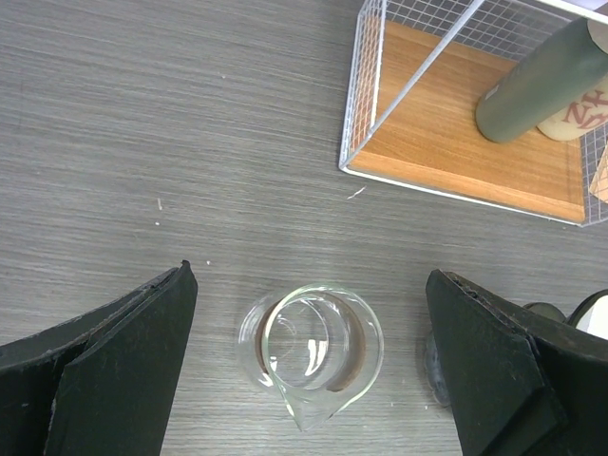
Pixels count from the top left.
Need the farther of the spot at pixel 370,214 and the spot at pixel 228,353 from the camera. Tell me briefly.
Farther: the spot at pixel 370,214
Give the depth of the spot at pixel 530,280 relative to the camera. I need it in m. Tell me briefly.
Roughly 0.435m.
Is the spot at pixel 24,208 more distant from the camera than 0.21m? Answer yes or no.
yes
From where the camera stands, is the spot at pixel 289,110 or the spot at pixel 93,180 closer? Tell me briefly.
The closer one is the spot at pixel 93,180.
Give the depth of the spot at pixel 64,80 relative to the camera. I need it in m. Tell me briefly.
0.377m or so.
